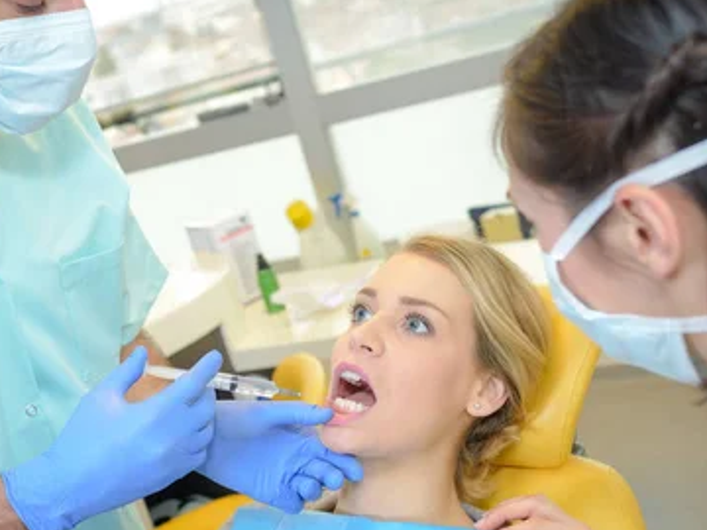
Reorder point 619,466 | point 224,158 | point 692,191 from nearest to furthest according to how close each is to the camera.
point 692,191
point 619,466
point 224,158

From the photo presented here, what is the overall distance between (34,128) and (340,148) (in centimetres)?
162

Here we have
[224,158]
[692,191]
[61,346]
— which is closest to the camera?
[692,191]

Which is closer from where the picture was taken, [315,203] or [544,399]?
[544,399]

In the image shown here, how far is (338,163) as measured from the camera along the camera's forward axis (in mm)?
2911

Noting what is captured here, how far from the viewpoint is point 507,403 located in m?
1.59

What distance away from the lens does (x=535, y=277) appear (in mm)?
2181

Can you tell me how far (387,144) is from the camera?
2871 mm

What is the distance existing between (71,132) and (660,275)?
1.06m

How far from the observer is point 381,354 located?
1487mm

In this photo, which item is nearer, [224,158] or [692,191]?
[692,191]

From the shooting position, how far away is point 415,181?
289 cm

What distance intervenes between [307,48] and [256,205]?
0.55 metres

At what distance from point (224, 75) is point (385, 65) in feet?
1.76

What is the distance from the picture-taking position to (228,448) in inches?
59.0

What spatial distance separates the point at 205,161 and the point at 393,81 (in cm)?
73

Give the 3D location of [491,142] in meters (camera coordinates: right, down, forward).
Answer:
(0.14, -0.12, 0.96)

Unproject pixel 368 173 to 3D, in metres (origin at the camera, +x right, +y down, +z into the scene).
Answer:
(0.04, -0.27, 2.92)

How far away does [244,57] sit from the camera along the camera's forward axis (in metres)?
2.99

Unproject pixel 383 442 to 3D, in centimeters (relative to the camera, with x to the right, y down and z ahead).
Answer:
(5, 27, 145)

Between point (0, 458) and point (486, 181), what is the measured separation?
183cm

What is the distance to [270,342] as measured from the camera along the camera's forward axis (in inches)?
92.6

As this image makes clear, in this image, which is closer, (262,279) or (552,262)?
(552,262)
